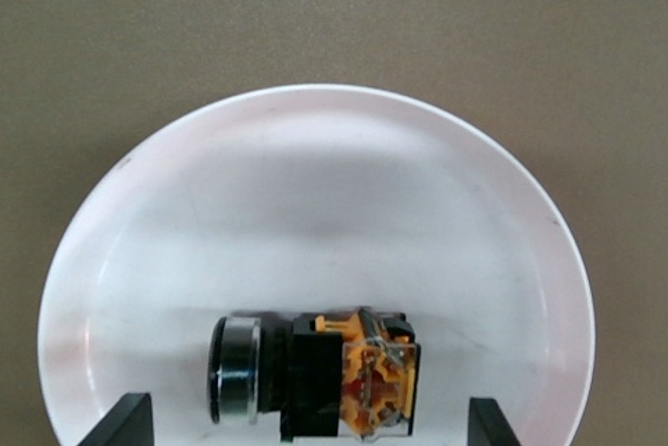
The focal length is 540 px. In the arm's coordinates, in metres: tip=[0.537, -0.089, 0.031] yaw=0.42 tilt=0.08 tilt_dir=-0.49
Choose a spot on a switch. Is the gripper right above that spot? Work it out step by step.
Switch: pixel (315, 375)
Where the gripper would land: (315, 399)
Gap right in the picture ≈ 0.000 m
Gap up in the picture ≈ 0.008 m
Picture right, in the arm's axes = (cos(yaw), sin(yaw)) = (cos(0.42), sin(0.42)) = (0.913, 0.408)
Picture up, in the arm's axes = (-sin(yaw), cos(yaw)) = (-0.408, 0.913)
Move = gap right · picture right + gap up · picture up = 0.000 · (0.913, 0.408) + 0.008 · (-0.408, 0.913) = (-0.003, 0.007) m
Target = tip + move = (0.537, -0.089) + (-0.003, 0.007) = (0.534, -0.082) m
Distance to move = √((-0.003)² + 0.007²) = 0.008 m
Lined up (within 0.02 m)? 0.008 < 0.02, so yes
